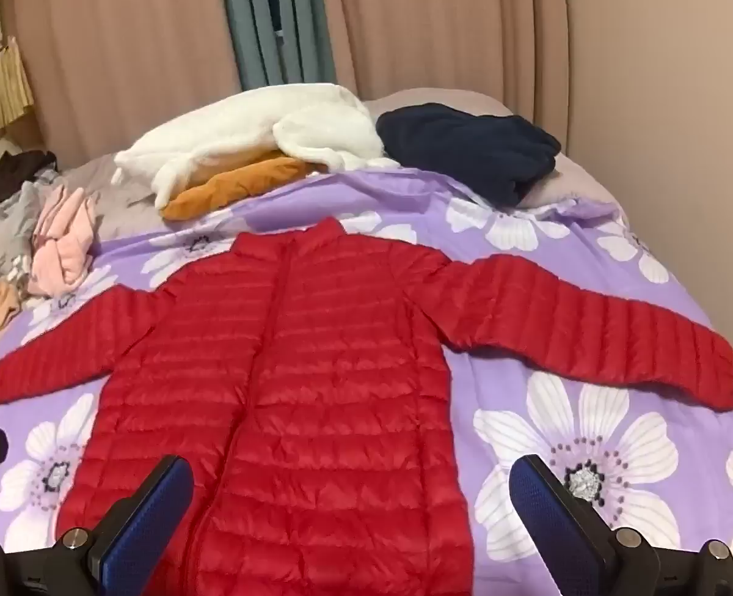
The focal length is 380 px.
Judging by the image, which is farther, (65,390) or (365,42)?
(365,42)

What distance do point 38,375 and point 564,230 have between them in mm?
899

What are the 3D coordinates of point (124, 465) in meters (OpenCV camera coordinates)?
(-0.240, 0.157, 0.291)

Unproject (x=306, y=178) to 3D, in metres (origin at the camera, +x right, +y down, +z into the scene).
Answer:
(-0.108, -0.224, 0.671)

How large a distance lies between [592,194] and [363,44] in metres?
0.994

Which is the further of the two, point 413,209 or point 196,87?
point 196,87

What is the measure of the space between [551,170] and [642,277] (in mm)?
285

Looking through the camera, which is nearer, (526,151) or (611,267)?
(611,267)

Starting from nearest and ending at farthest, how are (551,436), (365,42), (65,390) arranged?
1. (551,436)
2. (65,390)
3. (365,42)

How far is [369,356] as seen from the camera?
376mm

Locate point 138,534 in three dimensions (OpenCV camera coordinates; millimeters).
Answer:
(-54, 54, 64)

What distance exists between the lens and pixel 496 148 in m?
0.594

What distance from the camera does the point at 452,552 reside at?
8.68 inches

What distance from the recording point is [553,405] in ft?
1.072

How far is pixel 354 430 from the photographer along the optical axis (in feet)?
1.036

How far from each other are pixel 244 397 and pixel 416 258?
0.284m

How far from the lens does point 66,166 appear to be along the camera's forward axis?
1.295 meters

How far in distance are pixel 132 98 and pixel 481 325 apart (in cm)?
158.9

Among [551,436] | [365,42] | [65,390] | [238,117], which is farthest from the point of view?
[365,42]

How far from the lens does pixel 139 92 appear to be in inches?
46.02

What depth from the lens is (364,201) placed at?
66.2 cm

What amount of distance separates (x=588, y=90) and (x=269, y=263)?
1348 mm

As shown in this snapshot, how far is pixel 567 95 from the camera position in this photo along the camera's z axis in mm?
1207
